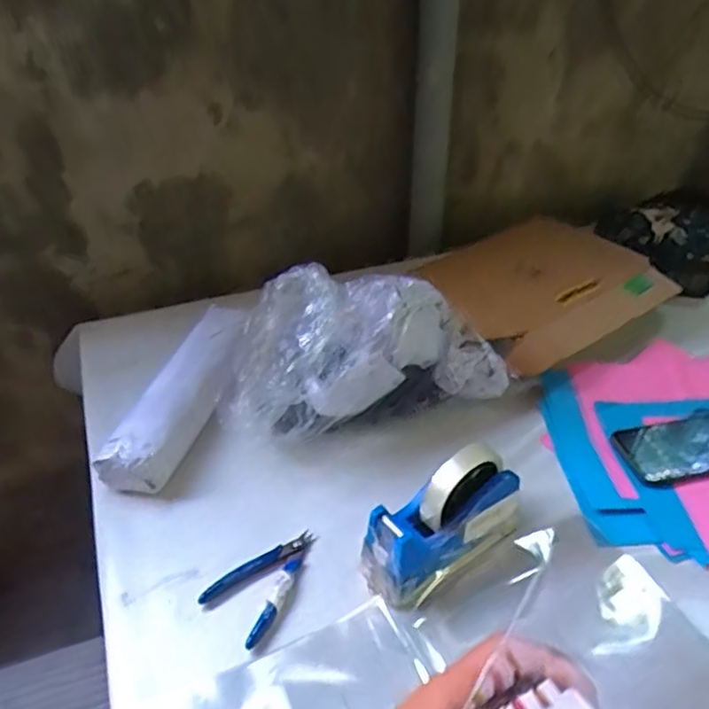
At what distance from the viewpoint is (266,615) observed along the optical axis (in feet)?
1.846

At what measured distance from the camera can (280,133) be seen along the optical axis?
3.193 ft

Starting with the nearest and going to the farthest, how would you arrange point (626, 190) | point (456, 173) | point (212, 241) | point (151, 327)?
point (151, 327) < point (212, 241) < point (456, 173) < point (626, 190)

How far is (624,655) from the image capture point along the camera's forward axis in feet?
1.765

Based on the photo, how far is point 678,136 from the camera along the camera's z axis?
1235mm

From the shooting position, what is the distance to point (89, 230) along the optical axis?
0.918 meters

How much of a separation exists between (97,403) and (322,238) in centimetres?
48.2

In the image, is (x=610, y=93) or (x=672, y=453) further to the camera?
(x=610, y=93)

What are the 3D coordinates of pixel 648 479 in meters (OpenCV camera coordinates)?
(0.322, 0.136, 0.691)

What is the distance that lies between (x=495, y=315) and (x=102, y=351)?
0.549 m

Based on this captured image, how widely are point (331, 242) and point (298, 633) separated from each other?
0.757m

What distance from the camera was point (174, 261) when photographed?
1.011 m

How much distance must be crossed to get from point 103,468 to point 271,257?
552 mm

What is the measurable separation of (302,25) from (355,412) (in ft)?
1.976

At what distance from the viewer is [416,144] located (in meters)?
1.018

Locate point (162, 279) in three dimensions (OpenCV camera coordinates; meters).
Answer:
(-0.312, -0.122, 1.027)

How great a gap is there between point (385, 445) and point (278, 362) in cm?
20.0

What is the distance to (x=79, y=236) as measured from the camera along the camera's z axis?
3.025 feet

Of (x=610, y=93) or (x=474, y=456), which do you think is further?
(x=610, y=93)

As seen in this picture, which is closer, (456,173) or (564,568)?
(564,568)

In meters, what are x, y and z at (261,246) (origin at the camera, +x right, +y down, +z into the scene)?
(-0.159, -0.185, 1.082)

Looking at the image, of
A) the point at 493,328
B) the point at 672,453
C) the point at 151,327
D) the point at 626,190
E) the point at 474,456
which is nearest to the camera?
the point at 474,456

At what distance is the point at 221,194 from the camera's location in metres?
0.981
